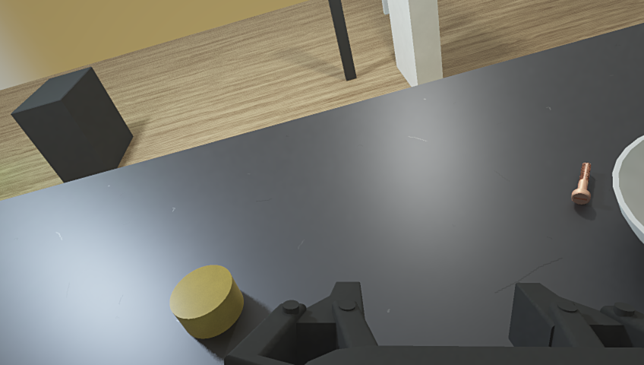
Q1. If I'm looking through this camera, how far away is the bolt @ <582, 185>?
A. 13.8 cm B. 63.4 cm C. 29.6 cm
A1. C

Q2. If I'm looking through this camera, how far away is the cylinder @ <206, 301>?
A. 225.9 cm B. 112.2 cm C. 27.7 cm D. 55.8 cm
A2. C

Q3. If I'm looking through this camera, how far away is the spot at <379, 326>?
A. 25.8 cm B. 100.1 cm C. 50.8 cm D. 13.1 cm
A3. A

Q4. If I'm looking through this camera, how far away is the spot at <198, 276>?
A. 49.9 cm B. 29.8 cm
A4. B

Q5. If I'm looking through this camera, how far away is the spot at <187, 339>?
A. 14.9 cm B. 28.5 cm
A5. B

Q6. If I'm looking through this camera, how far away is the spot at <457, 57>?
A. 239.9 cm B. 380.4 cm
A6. A

